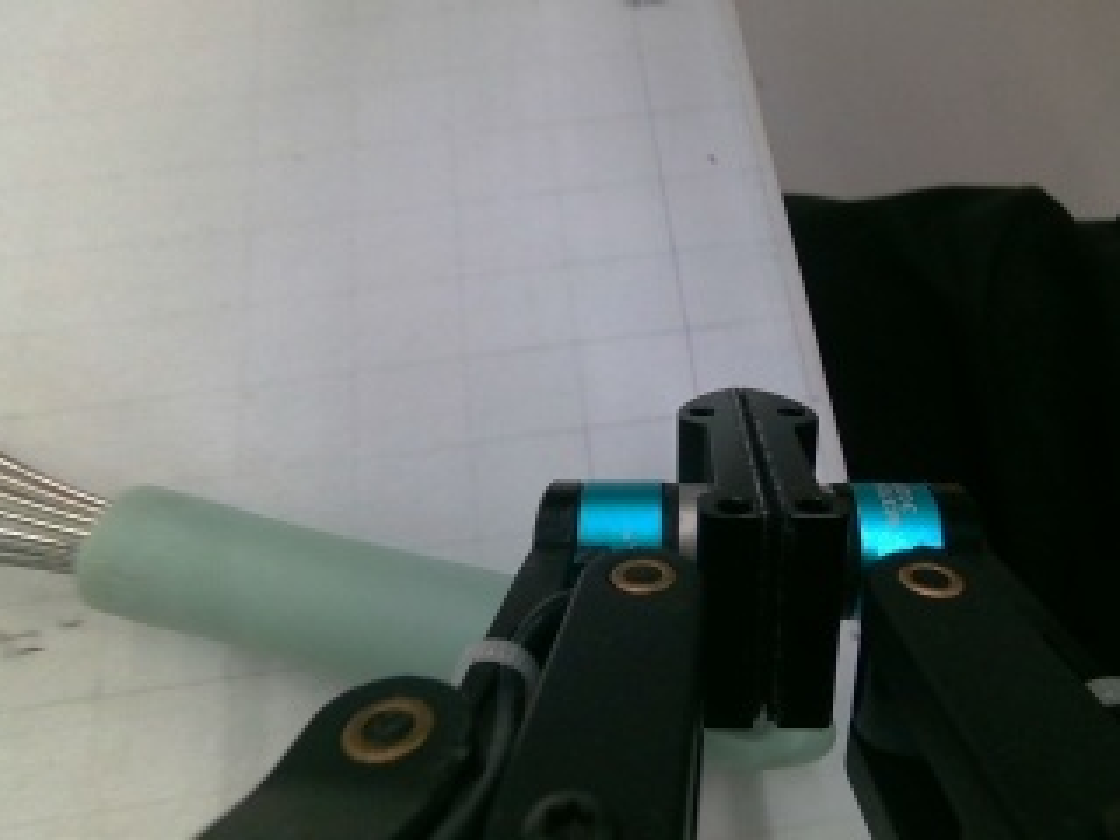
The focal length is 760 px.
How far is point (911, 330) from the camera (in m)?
0.299
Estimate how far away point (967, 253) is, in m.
0.299
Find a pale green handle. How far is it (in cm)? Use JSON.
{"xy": [194, 568], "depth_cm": 12.4}
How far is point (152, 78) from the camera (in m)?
0.187
